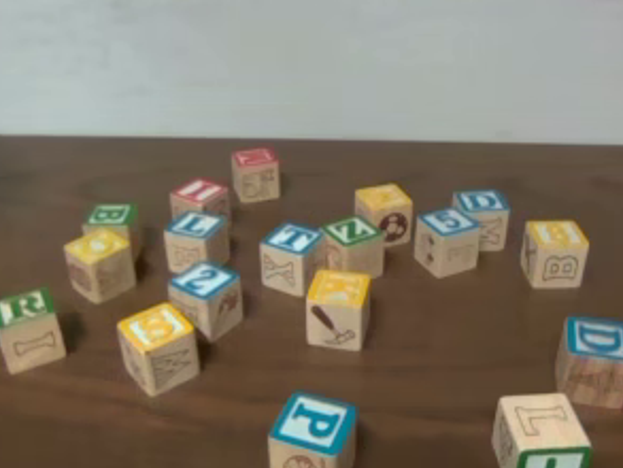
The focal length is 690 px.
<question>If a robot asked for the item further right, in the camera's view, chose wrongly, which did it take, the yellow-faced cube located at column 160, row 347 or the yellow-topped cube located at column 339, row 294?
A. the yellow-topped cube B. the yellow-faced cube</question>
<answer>B.</answer>
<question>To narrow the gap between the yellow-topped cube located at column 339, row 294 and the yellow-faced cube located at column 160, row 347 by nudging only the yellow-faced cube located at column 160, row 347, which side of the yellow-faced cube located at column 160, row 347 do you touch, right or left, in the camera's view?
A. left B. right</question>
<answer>A.</answer>
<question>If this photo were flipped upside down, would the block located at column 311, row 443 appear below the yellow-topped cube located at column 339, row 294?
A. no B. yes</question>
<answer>A.</answer>
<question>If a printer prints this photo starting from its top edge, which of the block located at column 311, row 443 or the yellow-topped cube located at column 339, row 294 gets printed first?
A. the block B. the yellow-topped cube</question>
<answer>B.</answer>
